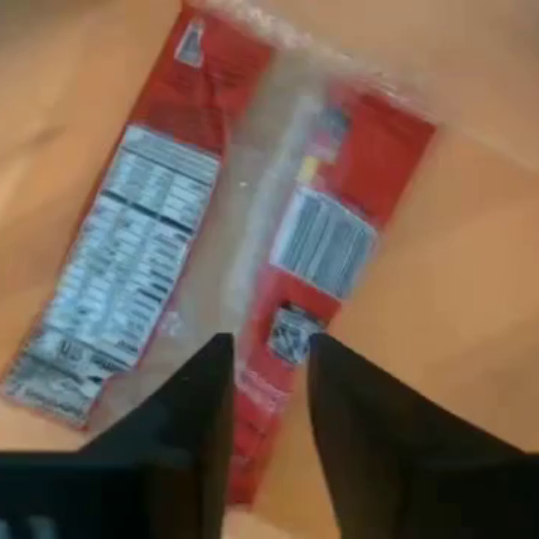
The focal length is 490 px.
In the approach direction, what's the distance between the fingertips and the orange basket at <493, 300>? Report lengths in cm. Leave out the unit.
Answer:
7.2
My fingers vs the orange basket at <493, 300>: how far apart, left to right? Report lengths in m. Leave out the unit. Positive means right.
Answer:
0.091
